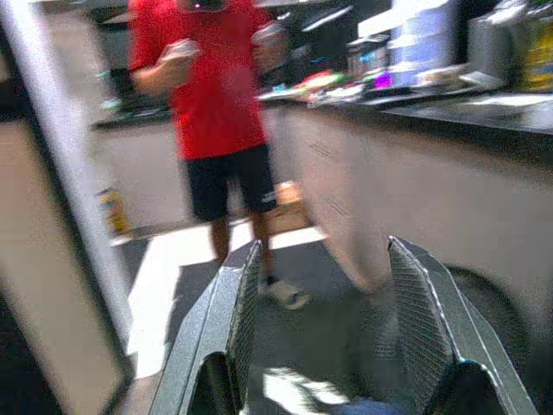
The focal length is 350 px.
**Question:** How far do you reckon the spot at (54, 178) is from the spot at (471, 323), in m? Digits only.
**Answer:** 1.083

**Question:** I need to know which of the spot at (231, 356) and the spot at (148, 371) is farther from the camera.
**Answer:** spot at (148, 371)

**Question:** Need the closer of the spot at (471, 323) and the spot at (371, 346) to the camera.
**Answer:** spot at (471, 323)

